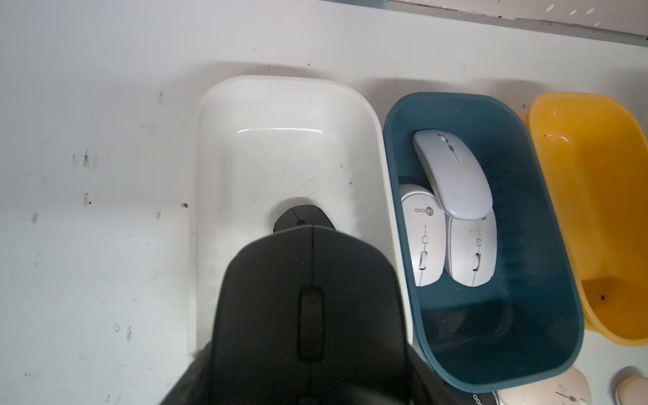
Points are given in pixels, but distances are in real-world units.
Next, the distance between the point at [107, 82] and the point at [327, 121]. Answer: About 9.0 inches, straight-line.
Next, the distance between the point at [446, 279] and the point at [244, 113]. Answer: About 10.5 inches, straight-line.
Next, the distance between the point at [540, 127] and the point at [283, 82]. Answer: About 13.9 inches, straight-line.
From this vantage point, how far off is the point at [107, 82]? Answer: Roughly 10.2 inches from the viewpoint.
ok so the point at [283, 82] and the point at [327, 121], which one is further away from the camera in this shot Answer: the point at [327, 121]
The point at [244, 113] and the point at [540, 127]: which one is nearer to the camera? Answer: The point at [244, 113], it seems.
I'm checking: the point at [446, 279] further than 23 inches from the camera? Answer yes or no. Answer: No
